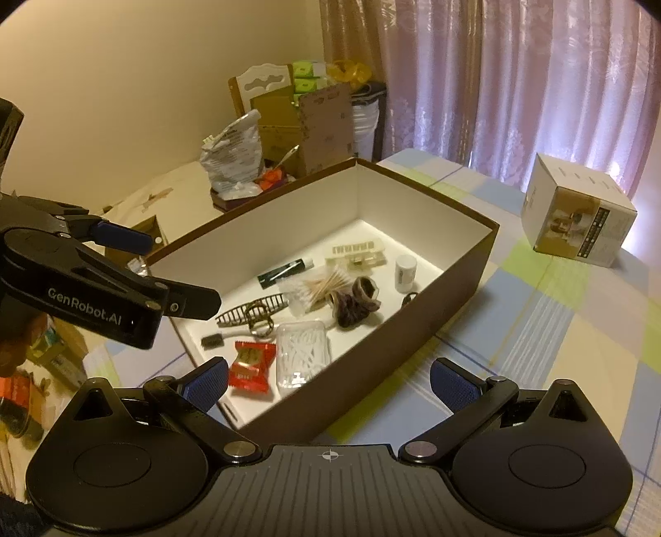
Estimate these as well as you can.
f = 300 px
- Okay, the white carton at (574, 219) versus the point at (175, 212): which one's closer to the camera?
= white carton at (574, 219)
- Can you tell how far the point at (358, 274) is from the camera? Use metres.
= 0.422
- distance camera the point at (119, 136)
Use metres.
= 1.129
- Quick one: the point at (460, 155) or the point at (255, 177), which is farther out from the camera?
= point at (460, 155)
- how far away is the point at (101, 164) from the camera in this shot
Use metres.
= 1.138
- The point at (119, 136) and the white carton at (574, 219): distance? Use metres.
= 1.713
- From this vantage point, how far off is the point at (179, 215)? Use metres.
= 1.108
